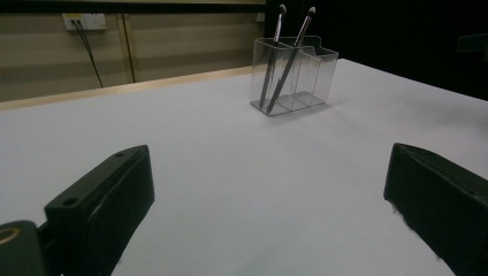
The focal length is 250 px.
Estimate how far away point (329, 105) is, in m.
0.43
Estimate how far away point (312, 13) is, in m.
0.35
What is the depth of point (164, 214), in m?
0.21
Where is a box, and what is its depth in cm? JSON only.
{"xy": [295, 74], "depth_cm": 35.4}
